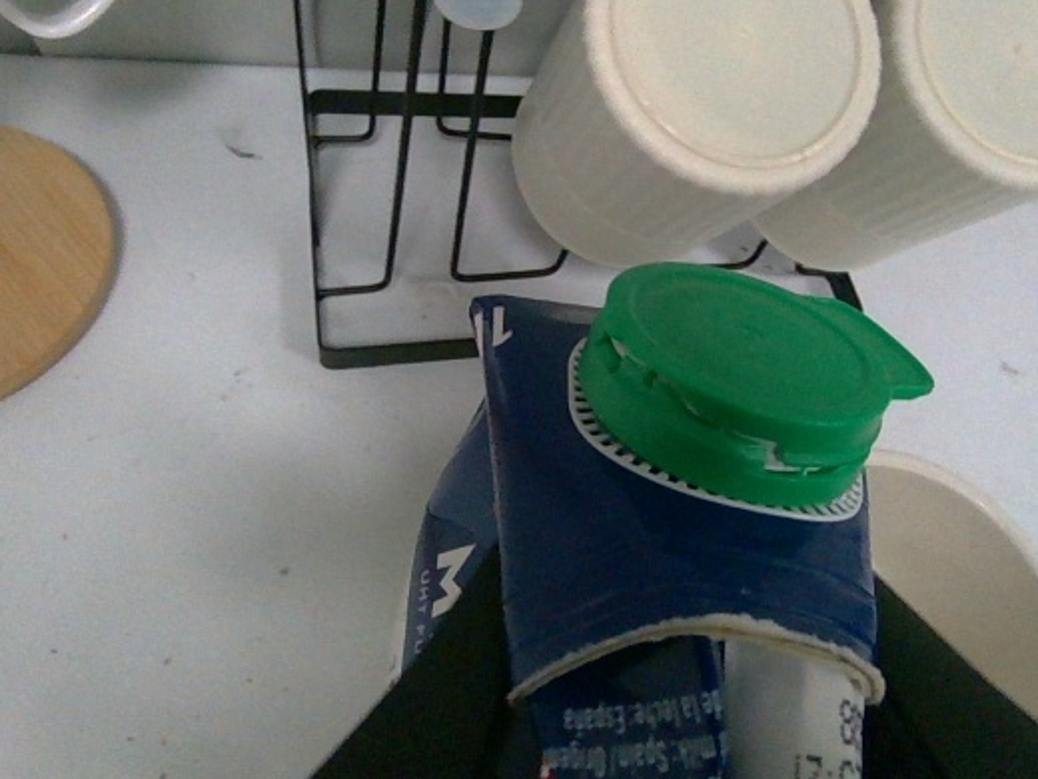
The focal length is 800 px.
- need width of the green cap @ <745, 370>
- 0.028 meters
